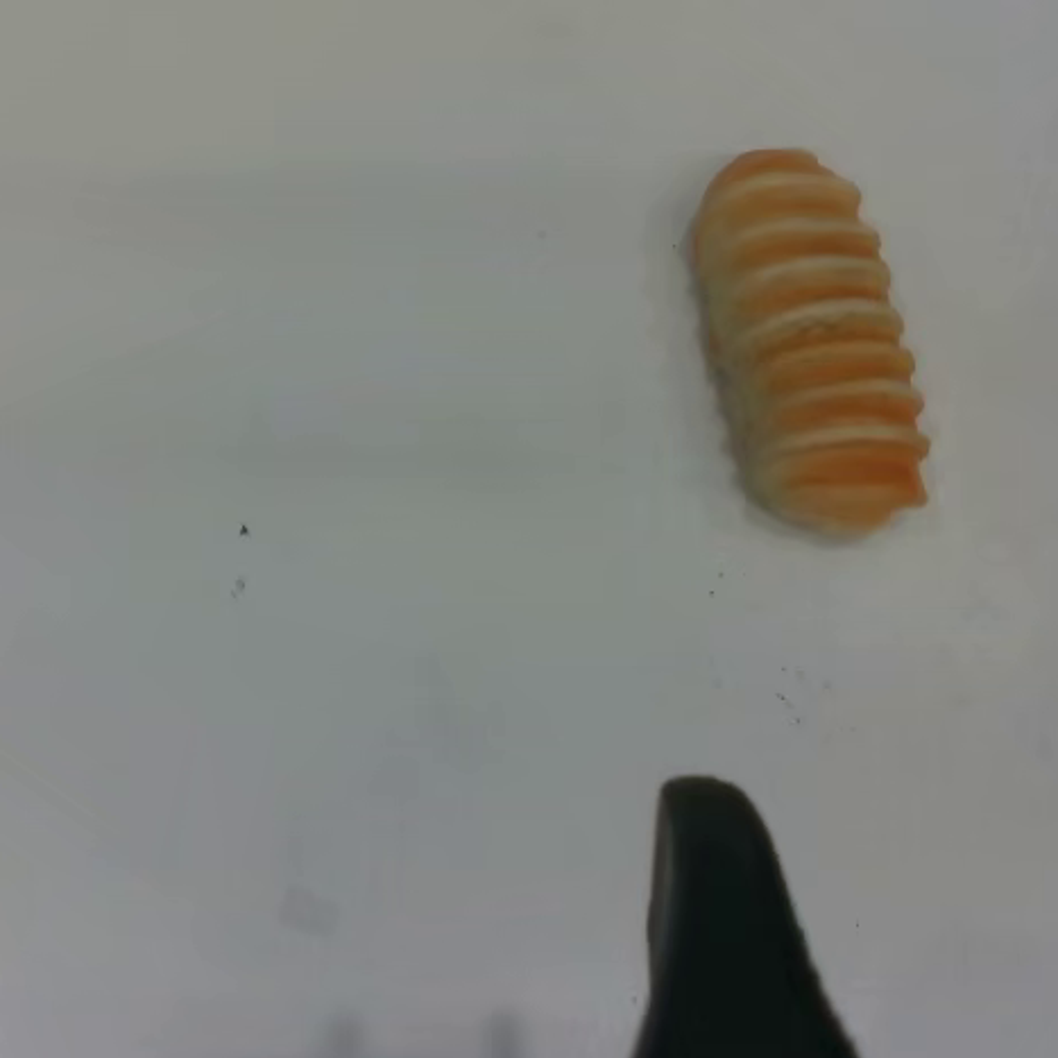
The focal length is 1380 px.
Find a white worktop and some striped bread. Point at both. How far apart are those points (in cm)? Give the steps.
White worktop: at (148, 454), depth ≈ 49.4 cm
Striped bread: at (812, 340), depth ≈ 47.3 cm
Offset in the image plane ≈ 23.3 cm
Depth offset = 49.4 - 47.3 = 2.1 cm
Straight-line distance = √(offset in the image plane² + depth offset²) = √(23.3² + 2.1²) = 23.4 cm
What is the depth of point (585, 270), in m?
0.525
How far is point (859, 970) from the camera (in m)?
0.435
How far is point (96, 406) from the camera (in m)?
0.500
